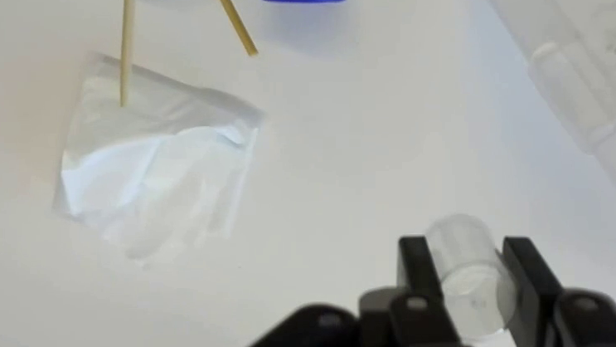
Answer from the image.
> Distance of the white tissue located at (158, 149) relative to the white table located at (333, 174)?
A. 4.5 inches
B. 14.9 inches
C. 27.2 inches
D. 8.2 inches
A.
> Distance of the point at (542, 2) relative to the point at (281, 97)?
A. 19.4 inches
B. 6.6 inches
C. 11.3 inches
B.
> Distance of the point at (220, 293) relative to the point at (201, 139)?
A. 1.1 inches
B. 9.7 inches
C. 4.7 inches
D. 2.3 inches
C.
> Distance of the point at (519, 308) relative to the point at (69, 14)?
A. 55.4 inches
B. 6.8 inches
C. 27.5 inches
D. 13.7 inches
D.
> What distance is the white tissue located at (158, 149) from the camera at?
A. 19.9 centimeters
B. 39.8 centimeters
B.
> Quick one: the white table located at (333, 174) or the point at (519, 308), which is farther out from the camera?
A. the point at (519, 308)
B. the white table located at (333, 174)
B.
